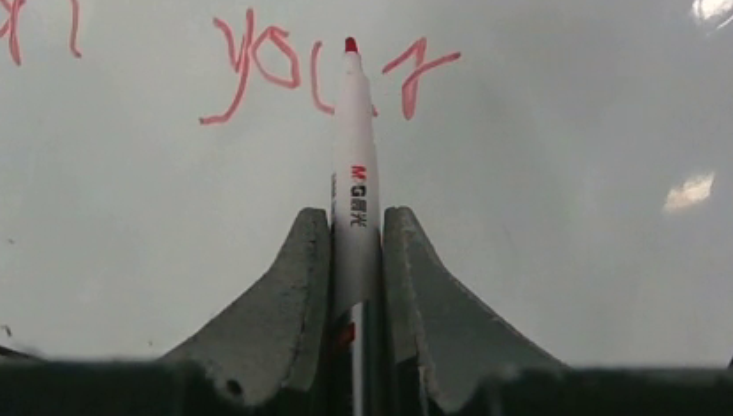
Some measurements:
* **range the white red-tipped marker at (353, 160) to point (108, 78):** 159 millimetres.
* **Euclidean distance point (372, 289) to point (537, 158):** 154 millimetres.
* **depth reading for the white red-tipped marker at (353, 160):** 155 millimetres.
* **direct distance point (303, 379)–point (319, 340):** 15 millimetres.
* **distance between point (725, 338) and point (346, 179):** 178 millimetres.
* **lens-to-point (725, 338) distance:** 264 millimetres.
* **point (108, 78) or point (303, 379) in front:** Point (303, 379).
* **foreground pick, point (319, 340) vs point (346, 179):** Point (319, 340).
